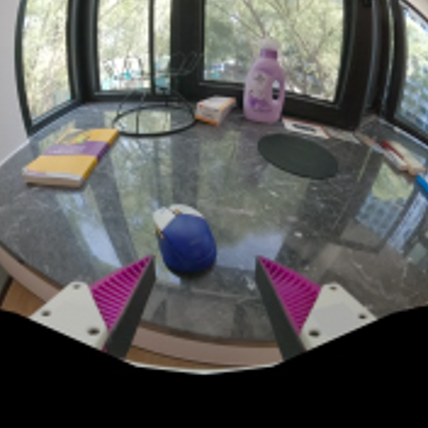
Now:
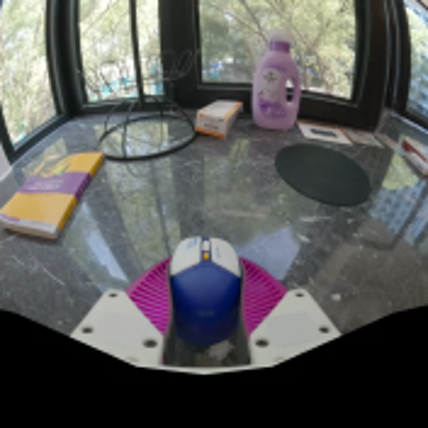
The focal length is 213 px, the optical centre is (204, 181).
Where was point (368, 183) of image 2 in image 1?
[336, 166]
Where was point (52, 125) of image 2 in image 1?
[66, 107]
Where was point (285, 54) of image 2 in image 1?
[273, 60]
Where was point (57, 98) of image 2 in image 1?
[72, 83]
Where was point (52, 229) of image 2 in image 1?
[77, 178]
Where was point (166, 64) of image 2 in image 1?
[174, 62]
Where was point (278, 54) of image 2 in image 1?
[267, 60]
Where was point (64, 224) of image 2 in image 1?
[87, 177]
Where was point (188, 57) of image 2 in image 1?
[193, 58]
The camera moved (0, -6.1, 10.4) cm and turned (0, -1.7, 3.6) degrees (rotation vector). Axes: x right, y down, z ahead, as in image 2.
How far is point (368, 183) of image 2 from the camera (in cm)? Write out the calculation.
In image 1: (336, 166)
Lens distortion: too large to triangulate
Estimated depth ≈ 34.1 cm
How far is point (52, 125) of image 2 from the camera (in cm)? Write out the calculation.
In image 1: (66, 107)
Lens distortion: too large to triangulate
Estimated depth ≈ 62.7 cm
